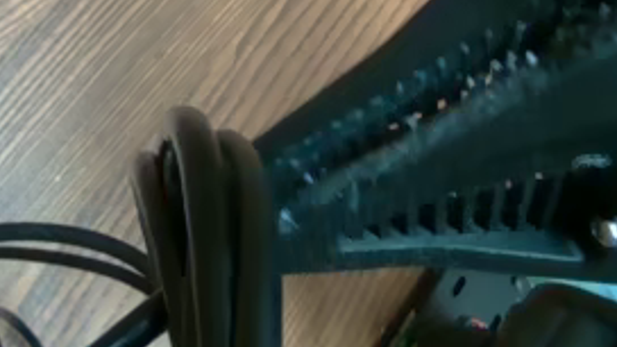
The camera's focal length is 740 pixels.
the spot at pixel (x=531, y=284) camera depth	52.3 cm.
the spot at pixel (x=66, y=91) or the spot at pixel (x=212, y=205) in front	The spot at pixel (x=212, y=205).
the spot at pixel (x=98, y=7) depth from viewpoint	41.8 cm.
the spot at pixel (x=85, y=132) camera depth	40.5 cm.
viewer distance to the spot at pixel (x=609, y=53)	10.5 cm.
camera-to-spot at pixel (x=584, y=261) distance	13.8 cm.
